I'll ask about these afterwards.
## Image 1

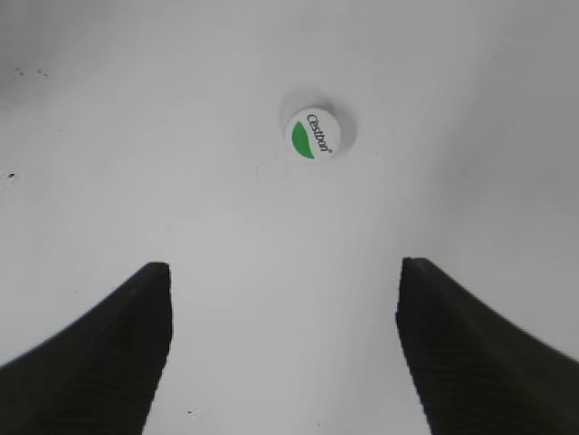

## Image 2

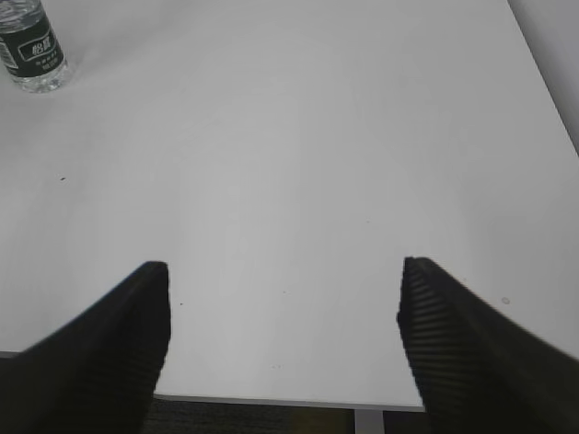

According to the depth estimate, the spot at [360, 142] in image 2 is 0.464 metres from the camera.
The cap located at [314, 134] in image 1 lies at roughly 0.226 metres from the camera.
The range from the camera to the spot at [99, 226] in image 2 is 0.400 metres.
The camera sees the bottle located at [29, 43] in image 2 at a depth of 0.434 metres.
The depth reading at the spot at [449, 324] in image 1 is 0.090 metres.
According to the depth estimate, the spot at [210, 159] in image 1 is 0.243 metres from the camera.
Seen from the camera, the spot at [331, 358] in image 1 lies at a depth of 0.269 metres.
